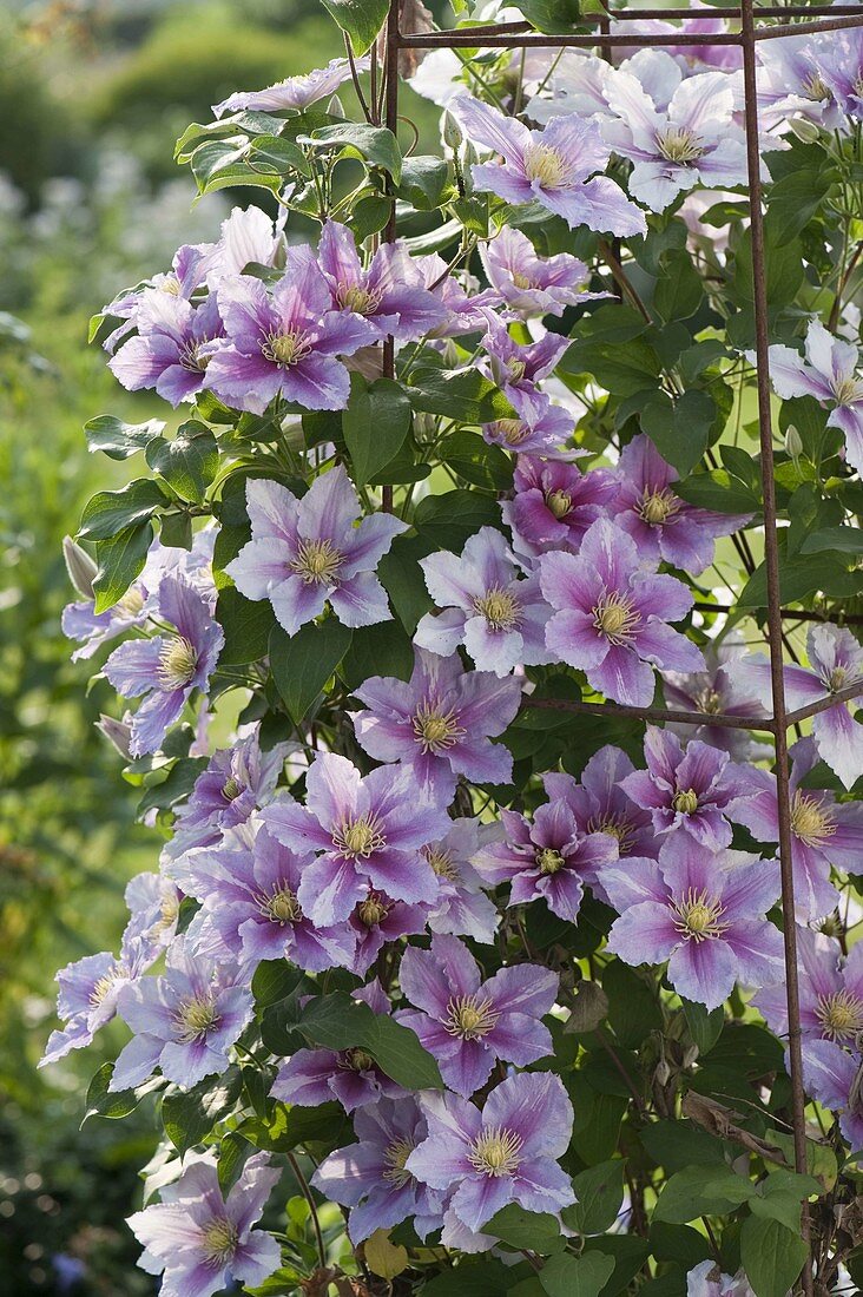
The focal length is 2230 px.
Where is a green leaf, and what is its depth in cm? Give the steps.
Location: (371, 1038)
Edges: (307, 1006), (442, 1084)
Apparent size = sqrt((442 - 307)^2 + (1084 - 1006)^2) = 156 px
Real size ≈ 10.3 cm
Depth = focal length * real size / apparent size = 2230 * 10.3 / 156 = 147.2 cm
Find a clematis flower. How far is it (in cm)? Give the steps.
Location: (616, 614)
Edges: (579, 550), (652, 699)
Apparent size = sqrt((652 - 579)^2 + (699 - 550)^2) = 166 px
Real size ≈ 11.2 cm
Depth = focal length * real size / apparent size = 2230 * 11.2 / 166 = 150.5 cm
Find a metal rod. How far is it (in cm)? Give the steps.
Location: (654, 713)
Edges: (522, 703), (773, 724)
Apparent size = sqrt((773 - 522)^2 + (724 - 703)^2) = 252 px
Real size ≈ 17.4 cm
Depth = focal length * real size / apparent size = 2230 * 17.4 / 252 = 154.0 cm
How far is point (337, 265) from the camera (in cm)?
148.4
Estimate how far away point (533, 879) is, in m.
1.531
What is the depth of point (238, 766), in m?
1.561
